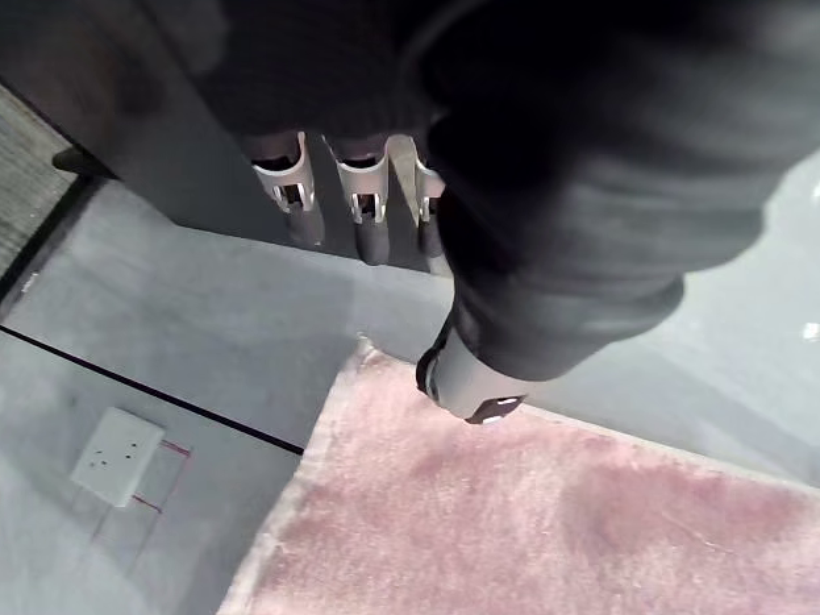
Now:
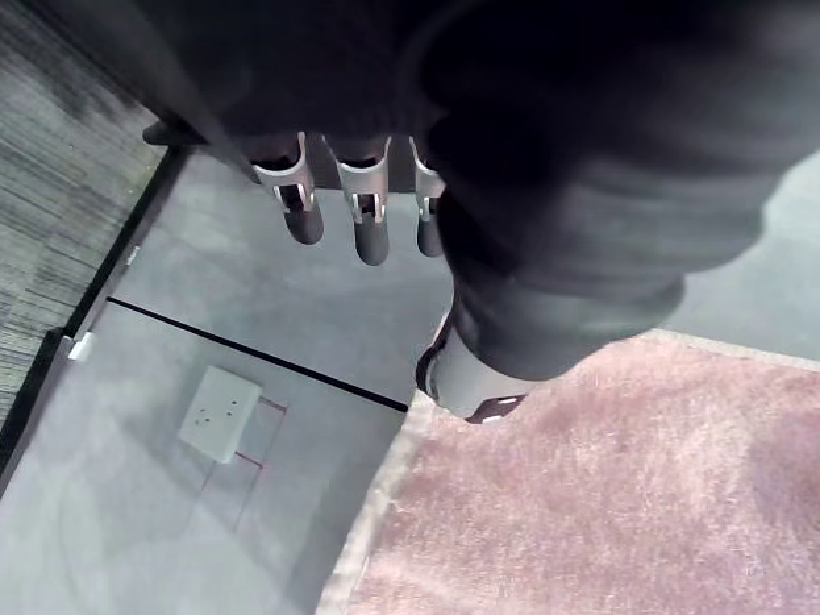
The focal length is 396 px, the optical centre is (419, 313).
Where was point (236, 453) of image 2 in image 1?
[133, 497]
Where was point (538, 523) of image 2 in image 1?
[404, 557]
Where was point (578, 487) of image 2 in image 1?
[438, 525]
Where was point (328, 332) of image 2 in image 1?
[237, 376]
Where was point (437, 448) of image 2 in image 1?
[325, 493]
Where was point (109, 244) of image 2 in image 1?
[3, 269]
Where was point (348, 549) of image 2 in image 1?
[233, 591]
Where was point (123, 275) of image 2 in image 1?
[16, 303]
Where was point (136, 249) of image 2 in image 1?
[33, 276]
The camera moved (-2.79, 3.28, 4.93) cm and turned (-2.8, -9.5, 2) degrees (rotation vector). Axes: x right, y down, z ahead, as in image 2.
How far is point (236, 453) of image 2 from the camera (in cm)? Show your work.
In image 1: (133, 497)
Lens distortion: small
With the camera's turn undone = (133, 497) rotated by (2.8, 9.5, -2) degrees = (233, 466)
Parallax in y = 466 - 453 = 13 px
Pixels from centre = 466 - 313 = 153 px
Depth = (focal length * move down - pixels from centre * move ahead) / parallax = (396 * 3.28 - 153 * 4.93) / 13 = (1298.88 - 754.29) / 13 = 544.59 / 13 = 41.9 cm
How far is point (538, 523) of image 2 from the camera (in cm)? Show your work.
In image 1: (404, 557)
Lens distortion: small
With the camera's turn undone = (404, 557) rotated by (2.8, 9.5, -2) degrees = (478, 532)
Parallax in x = 478 - 538 = -60 px
Pixels from centre = 478 - 419 = 59 px
Depth = (focal length * move right - pixels from centre * move ahead) / parallax = (396 * (-2.79) - 59 * 4.93) / (-60) = (-1104.84 - 290.87) / (-60) = -1395.71 / (-60) = 23.3 cm
